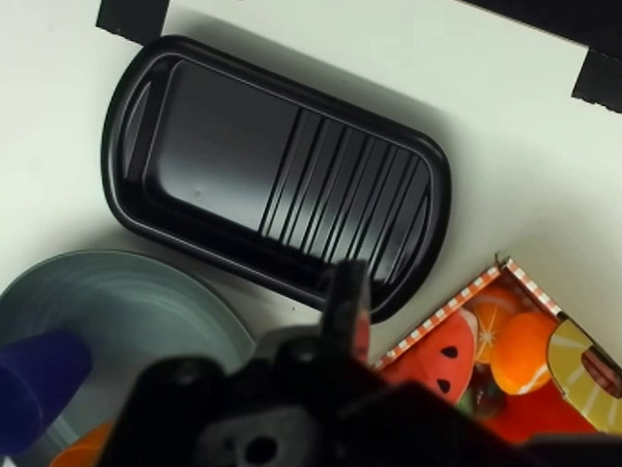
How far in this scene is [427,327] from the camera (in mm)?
417

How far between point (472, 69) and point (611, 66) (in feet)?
0.308

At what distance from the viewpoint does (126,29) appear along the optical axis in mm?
529

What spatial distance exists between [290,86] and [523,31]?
0.544 feet

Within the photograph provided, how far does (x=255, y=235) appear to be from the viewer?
21.59 inches

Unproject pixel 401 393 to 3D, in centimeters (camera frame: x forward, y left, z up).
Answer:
(9.7, -1.3, -2.3)

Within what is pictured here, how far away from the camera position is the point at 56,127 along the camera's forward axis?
0.570 m

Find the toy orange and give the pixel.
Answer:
[520, 353]

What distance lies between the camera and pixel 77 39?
543mm

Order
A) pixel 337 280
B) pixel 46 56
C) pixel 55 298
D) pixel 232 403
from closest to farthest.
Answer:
1. pixel 232 403
2. pixel 337 280
3. pixel 46 56
4. pixel 55 298

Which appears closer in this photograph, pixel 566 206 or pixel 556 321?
pixel 556 321

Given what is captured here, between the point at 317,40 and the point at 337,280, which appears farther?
the point at 317,40

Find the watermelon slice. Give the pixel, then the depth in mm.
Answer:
(435,361), 422 mm

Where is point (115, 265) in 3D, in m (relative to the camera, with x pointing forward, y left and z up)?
(0.570, 0.150, -0.024)

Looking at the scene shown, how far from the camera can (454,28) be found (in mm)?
455

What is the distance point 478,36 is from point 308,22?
4.79 inches

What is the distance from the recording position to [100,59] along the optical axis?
542 mm

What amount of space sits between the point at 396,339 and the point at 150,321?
0.203 m

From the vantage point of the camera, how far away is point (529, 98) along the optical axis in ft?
1.489
